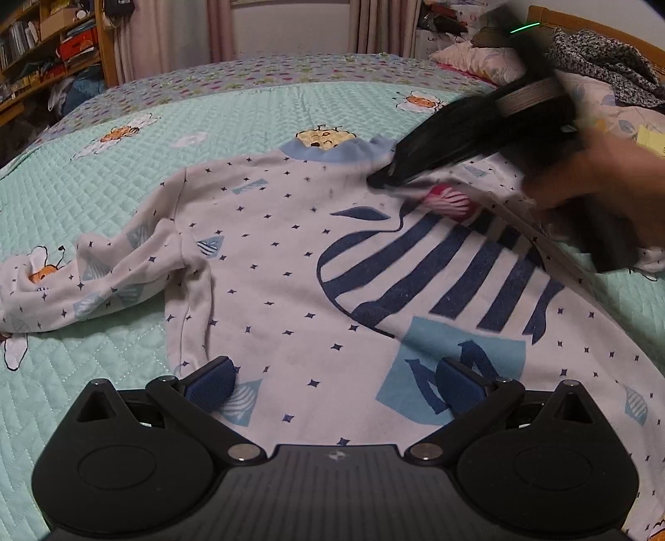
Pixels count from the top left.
How far off is the mint quilted bedspread seen at (x=104, y=175) from whoever took this picture (inches)? Answer: 11.6in.
Give the depth of the spot at pixel (x=383, y=397) relative to the camera. In inches, please. Answer: 5.0in.
Tell me: the white sweatshirt seen at (x=290, y=266) or the blue collar seen at (x=332, y=151), which is nearer the camera? Answer: The white sweatshirt.
Estimate, in the real 3D scene, the distance from the blue collar seen at (x=332, y=151) to the mint quilted bedspread seen at (x=104, y=175). In inches, please. Answer: 11.4in.
